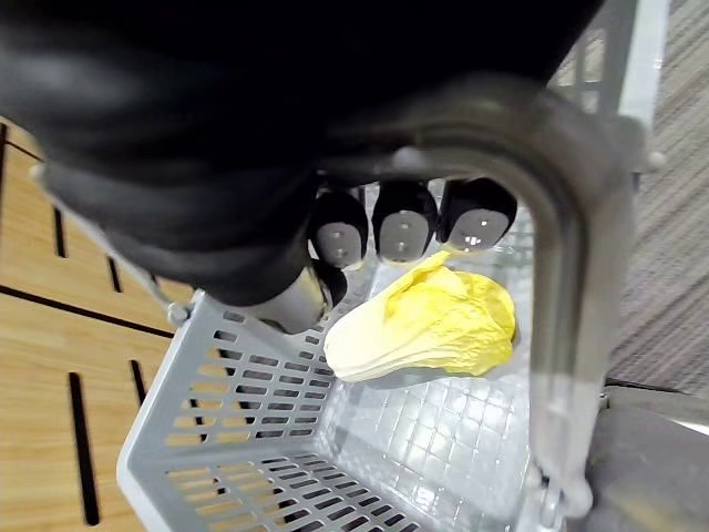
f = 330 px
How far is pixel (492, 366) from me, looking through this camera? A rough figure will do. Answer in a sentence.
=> Pixel (492, 366) has a depth from the camera of 28 centimeters.
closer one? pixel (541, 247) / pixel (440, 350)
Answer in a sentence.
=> Looking at pixel (541, 247) and pixel (440, 350), the camera sits closer to pixel (541, 247).
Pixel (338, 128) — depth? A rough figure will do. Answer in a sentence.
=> Seen from the camera, pixel (338, 128) lies at a depth of 6 centimeters.
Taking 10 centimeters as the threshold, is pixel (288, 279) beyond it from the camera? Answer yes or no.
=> no
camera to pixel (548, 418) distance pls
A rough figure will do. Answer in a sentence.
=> The camera sees pixel (548, 418) at a depth of 9 centimeters.
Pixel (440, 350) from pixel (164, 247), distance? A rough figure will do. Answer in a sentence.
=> Measured point to point, pixel (440, 350) and pixel (164, 247) are 27 centimeters apart.
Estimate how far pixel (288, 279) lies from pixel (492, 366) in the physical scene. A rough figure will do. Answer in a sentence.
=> Pixel (492, 366) and pixel (288, 279) sit about 26 centimeters from each other.
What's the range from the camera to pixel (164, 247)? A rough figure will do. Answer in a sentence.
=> From where the picture was taken, pixel (164, 247) is about 6 centimeters away.
